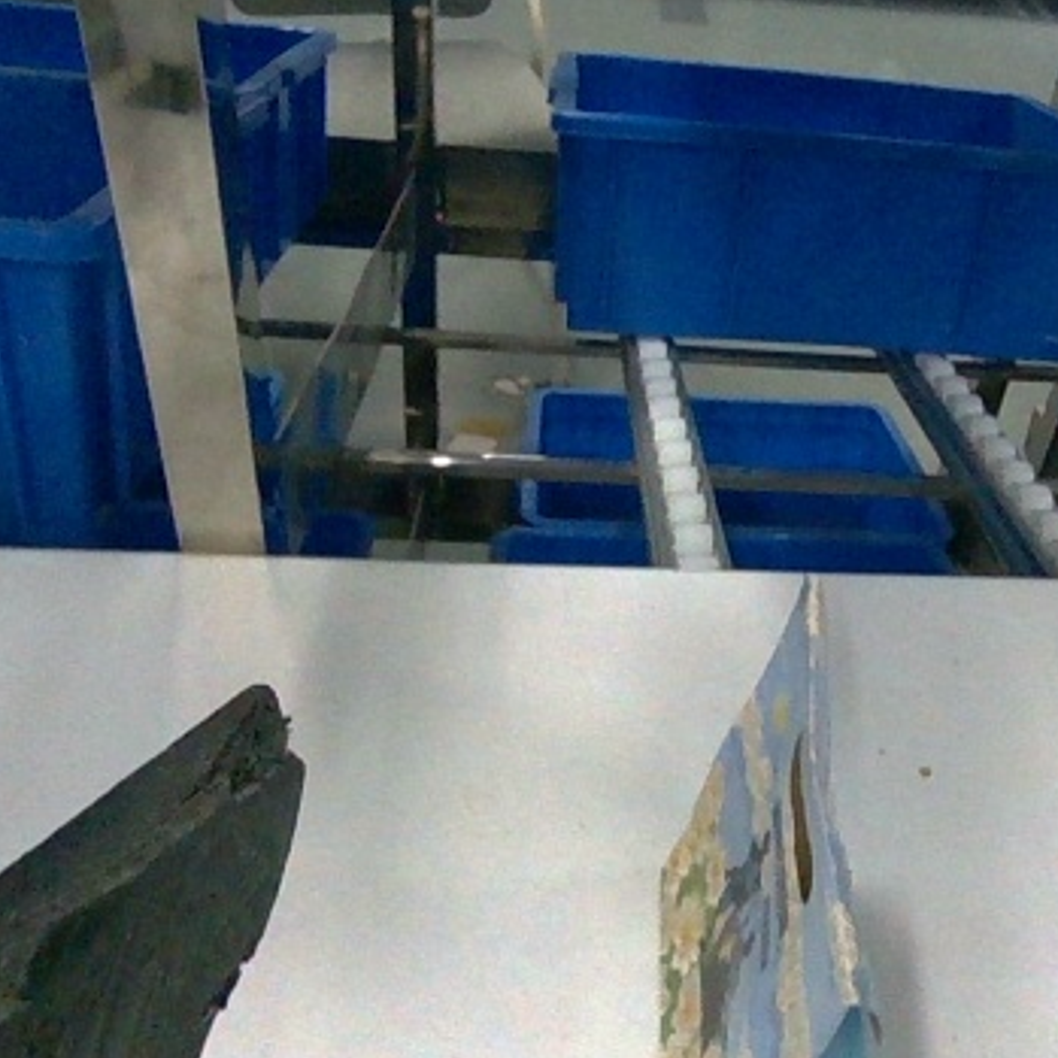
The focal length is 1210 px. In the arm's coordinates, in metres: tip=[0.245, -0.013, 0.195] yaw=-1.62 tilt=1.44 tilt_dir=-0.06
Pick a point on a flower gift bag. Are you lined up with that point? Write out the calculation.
Flower gift bag: pixel (750, 947)
Where the gripper would land if lowered straight down: below the image
Offset right in the image ~ 0.029 m
Offset up in the image ~ 0.113 m
Image right, in the arm's axes = (cos(yaw), sin(yaw)) = (cos(-1.62), sin(-1.62)) = (-0.049, -0.999)
Image up, in the arm's axes = (-sin(yaw), cos(yaw)) = (0.999, -0.049)
Move = offset right * image right + offset up * image up = 0.029 * (-0.049, -0.999) + 0.113 * (0.999, -0.049) = (0.111, -0.035) m
Goal = tip + move = (0.245, -0.013) + (0.111, -0.035) = (0.356, -0.048) m
Length of the move = sqrt(0.111**2 + (-0.035)**2) = 0.116 m
Lined up (within 0.02 m)? 0.116 >= 0.02, so no
